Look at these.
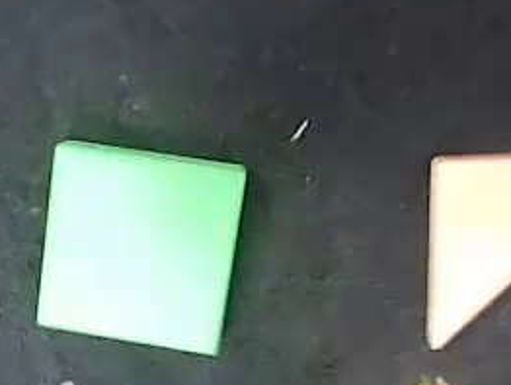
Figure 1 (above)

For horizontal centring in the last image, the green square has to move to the right.
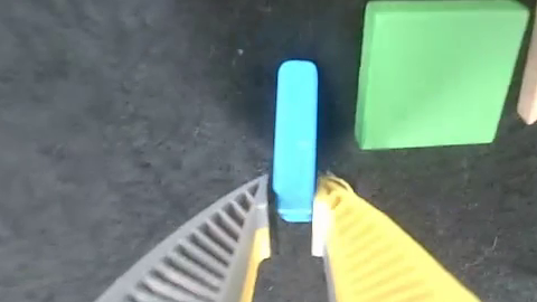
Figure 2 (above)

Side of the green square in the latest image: right.
